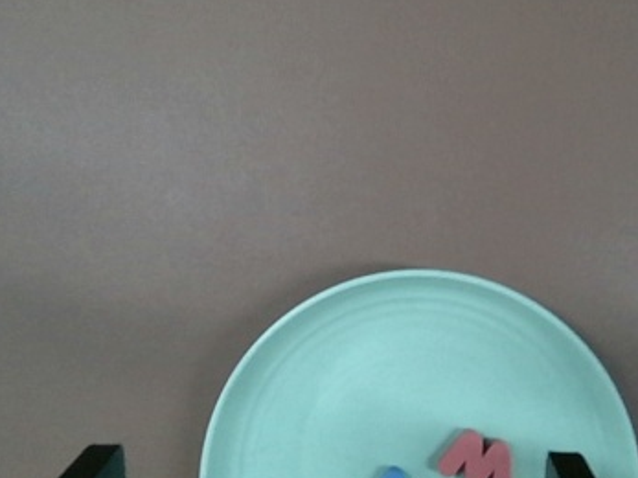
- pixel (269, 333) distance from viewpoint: 33 cm
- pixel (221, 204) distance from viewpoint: 36 cm
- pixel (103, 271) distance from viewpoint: 37 cm
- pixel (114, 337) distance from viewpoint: 37 cm
